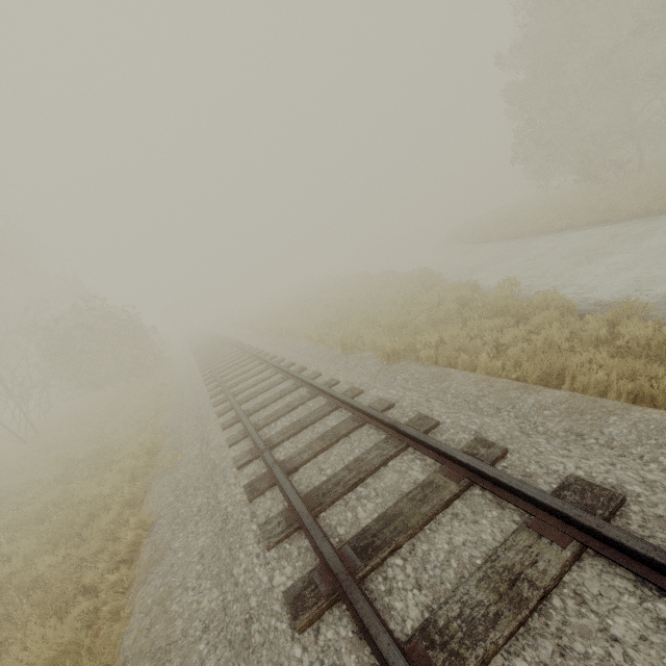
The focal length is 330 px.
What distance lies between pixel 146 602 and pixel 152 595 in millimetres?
74

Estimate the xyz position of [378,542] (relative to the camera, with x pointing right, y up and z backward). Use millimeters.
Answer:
(403, -1866, -2963)

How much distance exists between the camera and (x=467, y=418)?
4250 millimetres

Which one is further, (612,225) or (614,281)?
(612,225)

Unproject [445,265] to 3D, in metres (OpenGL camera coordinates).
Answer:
(6.86, 4.08, -20.23)

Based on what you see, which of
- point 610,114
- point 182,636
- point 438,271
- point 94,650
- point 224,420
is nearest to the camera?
point 182,636

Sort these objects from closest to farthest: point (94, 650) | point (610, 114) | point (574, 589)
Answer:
point (574, 589), point (94, 650), point (610, 114)

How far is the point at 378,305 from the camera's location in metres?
14.1

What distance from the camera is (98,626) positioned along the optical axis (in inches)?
167

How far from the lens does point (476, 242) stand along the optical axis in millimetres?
24016

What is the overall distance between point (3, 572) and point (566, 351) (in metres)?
10.1

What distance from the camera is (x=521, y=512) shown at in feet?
9.08

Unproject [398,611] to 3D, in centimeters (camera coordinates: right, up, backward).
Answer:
(47, -203, -243)

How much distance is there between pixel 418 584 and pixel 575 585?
1037mm

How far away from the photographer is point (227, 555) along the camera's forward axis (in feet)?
12.2

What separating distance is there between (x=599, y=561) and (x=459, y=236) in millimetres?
30189

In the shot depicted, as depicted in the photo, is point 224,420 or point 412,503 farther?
point 224,420

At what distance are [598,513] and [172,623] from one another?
3.93 m

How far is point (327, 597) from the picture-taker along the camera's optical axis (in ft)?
8.76

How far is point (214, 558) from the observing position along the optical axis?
152 inches

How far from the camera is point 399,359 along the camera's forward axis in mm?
7445

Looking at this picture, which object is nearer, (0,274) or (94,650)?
(94,650)
